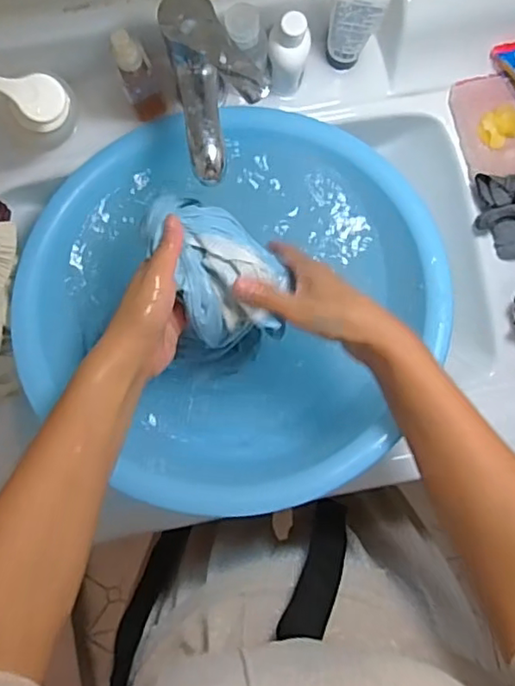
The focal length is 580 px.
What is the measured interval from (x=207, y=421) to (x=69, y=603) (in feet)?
0.763

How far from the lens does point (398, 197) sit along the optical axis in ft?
1.744

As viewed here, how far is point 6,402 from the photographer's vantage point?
586 millimetres

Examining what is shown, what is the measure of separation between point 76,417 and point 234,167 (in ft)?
0.982

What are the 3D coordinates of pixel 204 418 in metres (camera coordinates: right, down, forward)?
(-0.051, 0.069, 0.587)

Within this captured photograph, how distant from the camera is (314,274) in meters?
0.461

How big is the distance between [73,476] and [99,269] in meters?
0.243

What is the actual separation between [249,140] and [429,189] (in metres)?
0.207

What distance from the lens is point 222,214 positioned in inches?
19.80

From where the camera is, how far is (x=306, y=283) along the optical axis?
1.528 feet

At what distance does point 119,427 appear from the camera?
0.429 m

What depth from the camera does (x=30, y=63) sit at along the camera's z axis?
520 millimetres

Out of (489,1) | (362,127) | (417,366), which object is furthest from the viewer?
(362,127)

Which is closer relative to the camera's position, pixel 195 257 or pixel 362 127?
pixel 195 257

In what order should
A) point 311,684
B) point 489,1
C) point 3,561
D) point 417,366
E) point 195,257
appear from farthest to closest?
point 489,1
point 195,257
point 417,366
point 3,561
point 311,684

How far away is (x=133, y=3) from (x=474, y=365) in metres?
0.487

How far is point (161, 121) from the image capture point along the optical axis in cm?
55.3

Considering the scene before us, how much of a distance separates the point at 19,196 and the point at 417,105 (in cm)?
43.2

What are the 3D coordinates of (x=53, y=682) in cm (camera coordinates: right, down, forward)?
(-29.0, 47.4, 91.3)

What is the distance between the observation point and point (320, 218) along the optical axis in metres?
0.578

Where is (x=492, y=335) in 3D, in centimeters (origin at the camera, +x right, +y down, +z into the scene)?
(24.1, -1.2, 59.8)

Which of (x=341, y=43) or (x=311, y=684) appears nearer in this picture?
(x=311, y=684)

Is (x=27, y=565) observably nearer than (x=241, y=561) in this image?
Yes
